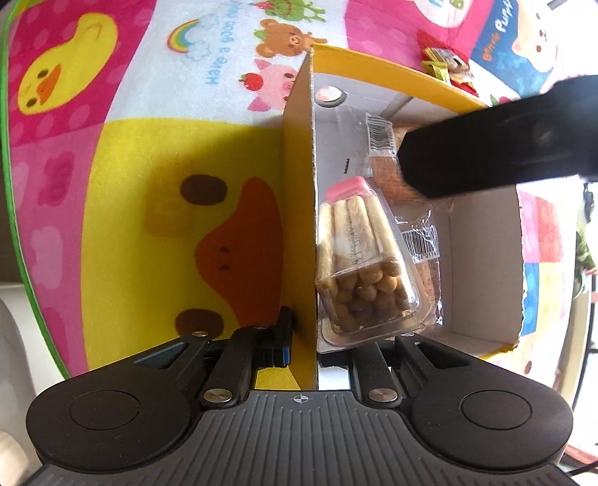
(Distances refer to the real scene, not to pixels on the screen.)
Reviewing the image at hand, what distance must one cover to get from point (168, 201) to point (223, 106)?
0.08m

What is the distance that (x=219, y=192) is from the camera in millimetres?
177

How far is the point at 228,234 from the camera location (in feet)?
0.58

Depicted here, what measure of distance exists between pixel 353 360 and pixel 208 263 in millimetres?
120

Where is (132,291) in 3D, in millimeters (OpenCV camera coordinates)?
(-108, 29, 155)

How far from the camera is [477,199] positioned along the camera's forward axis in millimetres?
184

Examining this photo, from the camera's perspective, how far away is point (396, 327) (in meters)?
0.09

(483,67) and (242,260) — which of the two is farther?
(483,67)

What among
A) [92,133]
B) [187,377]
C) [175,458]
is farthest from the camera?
[92,133]

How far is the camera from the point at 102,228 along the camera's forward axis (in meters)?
0.15

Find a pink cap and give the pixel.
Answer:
(349, 188)

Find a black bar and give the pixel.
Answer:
(501,138)

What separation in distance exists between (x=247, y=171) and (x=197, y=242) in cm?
5.9

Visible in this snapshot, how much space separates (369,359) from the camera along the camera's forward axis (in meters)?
0.08

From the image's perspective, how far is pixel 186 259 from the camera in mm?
167

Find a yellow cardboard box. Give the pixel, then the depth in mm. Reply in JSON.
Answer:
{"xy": [299, 209], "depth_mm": 138}

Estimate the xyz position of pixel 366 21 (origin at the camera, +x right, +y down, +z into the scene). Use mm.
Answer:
(74, -255, 234)

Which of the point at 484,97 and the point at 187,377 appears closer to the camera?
the point at 187,377

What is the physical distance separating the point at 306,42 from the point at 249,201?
16.7 centimetres

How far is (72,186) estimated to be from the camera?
148mm
